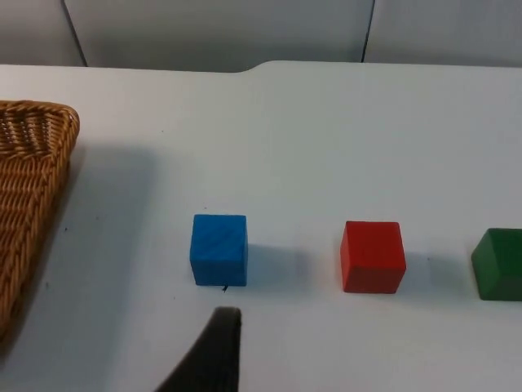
- width (the red cube @ (x=372, y=257)) (centimetres): 6
- width of the blue cube @ (x=218, y=249) (centimetres): 5
- the green cube @ (x=499, y=264) distance from lens (centimetres): 42
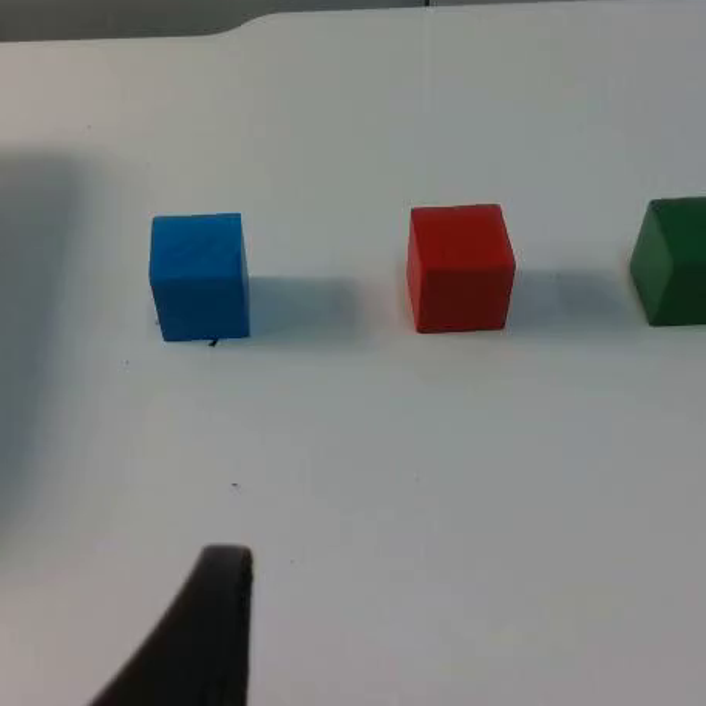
- the blue cube distance from lens (centimetres): 47
